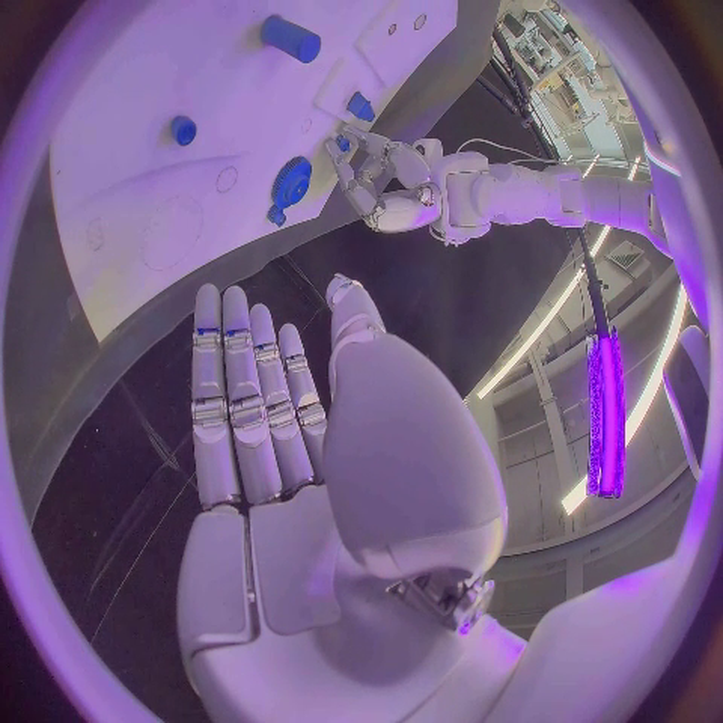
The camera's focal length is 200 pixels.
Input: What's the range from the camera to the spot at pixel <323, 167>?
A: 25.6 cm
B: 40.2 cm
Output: A: 25.6 cm
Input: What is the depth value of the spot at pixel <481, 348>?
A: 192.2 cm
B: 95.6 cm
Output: B: 95.6 cm
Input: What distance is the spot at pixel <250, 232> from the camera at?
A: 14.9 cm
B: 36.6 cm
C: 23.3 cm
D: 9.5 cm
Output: C: 23.3 cm
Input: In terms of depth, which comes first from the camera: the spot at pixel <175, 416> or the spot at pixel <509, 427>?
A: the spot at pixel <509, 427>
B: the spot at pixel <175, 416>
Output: B: the spot at pixel <175, 416>
